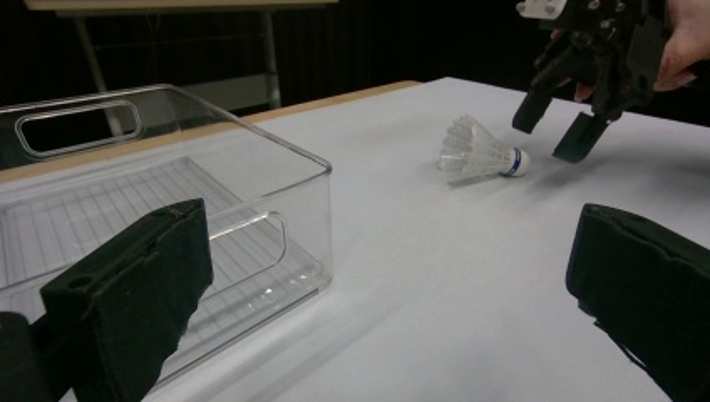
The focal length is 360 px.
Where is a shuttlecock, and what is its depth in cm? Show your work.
Pixel: (476, 151)
Endpoints: (480, 123), (485, 175)
Apparent size = sqrt((485 - 480)^2 + (175 - 123)^2) = 52 px
Real size: about 4.7 cm
Depth = focal length * real size / apparent size = 360 * 4.7 / 52 = 32.5 cm
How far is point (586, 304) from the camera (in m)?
0.082
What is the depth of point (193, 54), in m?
1.836
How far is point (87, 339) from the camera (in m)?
0.054
